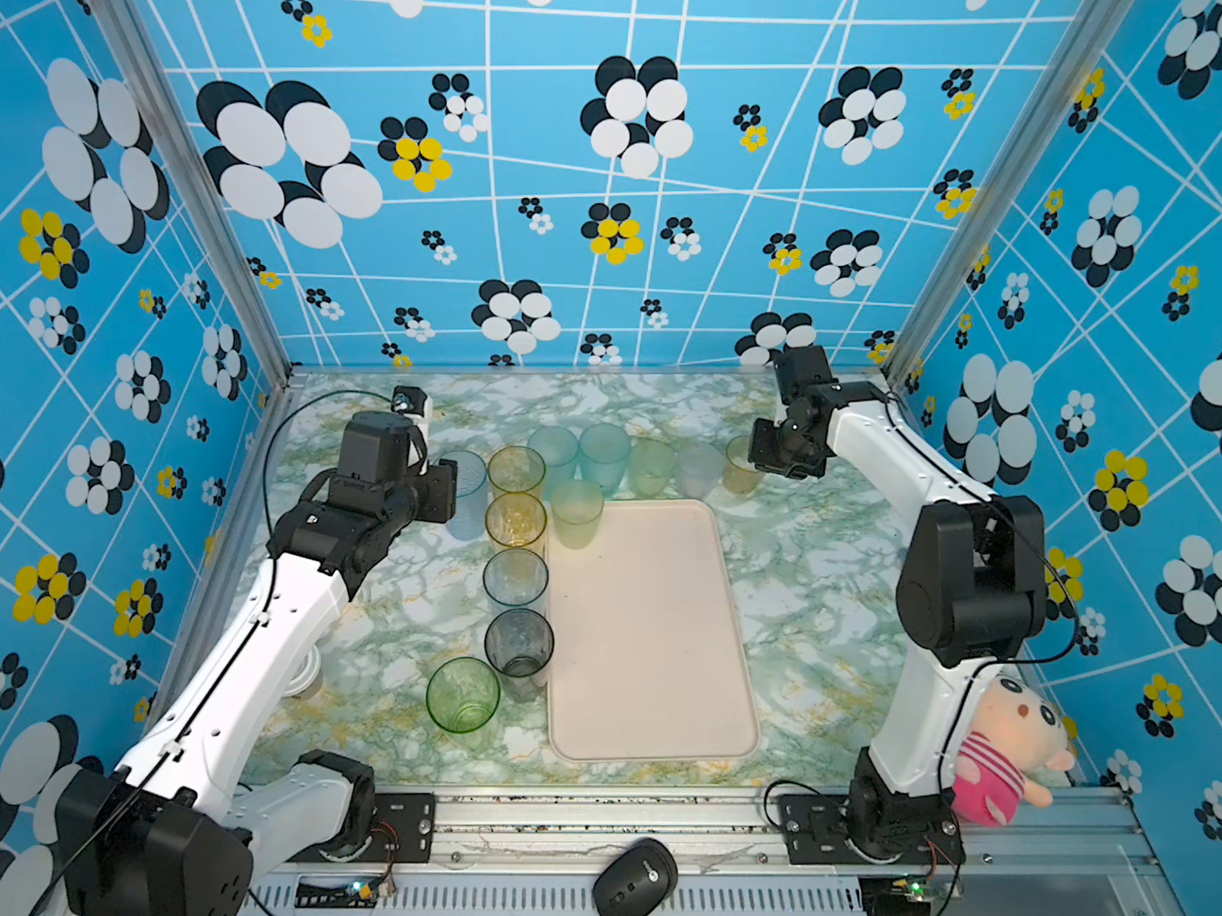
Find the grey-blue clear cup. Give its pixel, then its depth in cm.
(522, 577), 85.2 cm
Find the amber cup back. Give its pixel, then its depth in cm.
(527, 470), 97.4 cm
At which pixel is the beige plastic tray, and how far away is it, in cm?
(653, 661), 87.4 cm
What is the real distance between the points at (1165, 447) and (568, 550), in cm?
73.3
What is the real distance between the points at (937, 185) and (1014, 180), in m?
0.097
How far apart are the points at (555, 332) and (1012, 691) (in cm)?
86.0
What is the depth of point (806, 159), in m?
0.955
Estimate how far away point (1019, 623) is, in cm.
52.4
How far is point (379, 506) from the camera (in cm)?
58.0
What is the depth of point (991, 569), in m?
0.551
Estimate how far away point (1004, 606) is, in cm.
52.2
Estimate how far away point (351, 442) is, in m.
0.572
